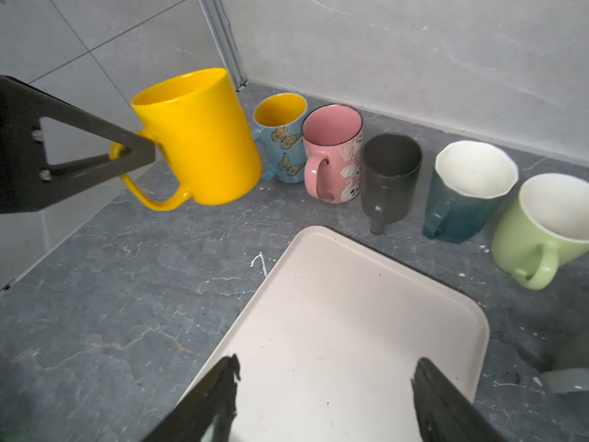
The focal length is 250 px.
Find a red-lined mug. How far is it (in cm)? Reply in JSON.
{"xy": [332, 128], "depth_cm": 38.7}
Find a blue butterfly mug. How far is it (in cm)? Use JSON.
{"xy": [279, 113], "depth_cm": 42.6}
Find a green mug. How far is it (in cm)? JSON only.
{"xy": [561, 216], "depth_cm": 28.2}
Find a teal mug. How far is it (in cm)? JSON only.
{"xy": [474, 178], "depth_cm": 31.3}
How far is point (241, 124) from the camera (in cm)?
22.4
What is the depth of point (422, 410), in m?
0.085
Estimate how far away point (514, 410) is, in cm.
25.7
